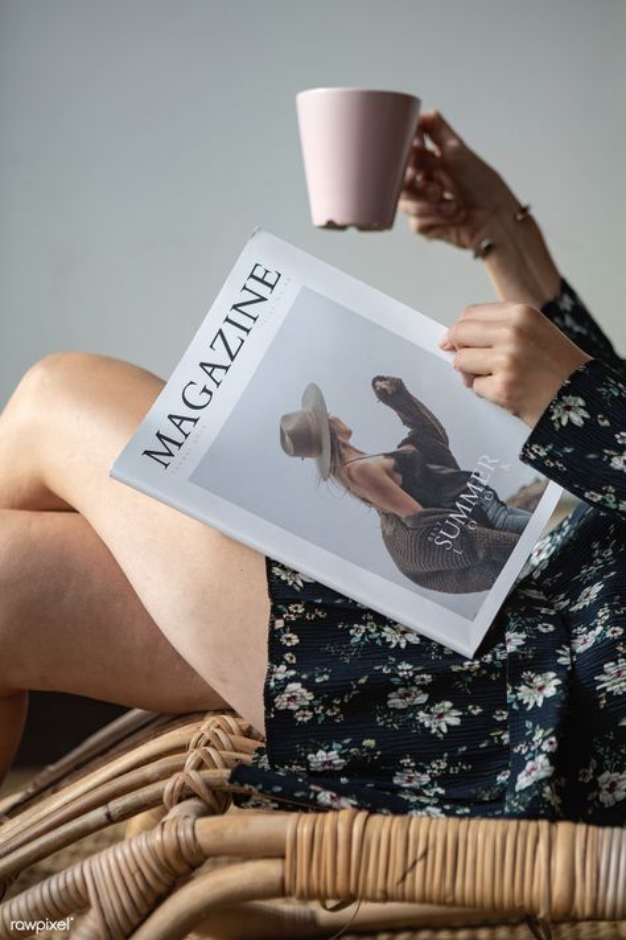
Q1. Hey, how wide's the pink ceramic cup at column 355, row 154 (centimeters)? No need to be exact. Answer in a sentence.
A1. For the pink ceramic cup at column 355, row 154, the width is 10cm.

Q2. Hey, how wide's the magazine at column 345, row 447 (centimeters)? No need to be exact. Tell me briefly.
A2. For the magazine at column 345, row 447, the width is 19cm.

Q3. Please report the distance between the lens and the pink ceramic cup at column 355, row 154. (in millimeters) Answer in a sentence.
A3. The range from the camera to the pink ceramic cup at column 355, row 154 is 1355mm.

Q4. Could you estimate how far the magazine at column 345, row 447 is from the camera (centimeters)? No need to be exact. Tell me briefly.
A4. The magazine at column 345, row 447 sits 124cm from the camera.

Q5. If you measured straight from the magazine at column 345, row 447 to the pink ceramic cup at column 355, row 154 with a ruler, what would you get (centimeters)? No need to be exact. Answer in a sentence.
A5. The direct distance between the magazine at column 345, row 447 and the pink ceramic cup at column 355, row 154 works out to 25cm.

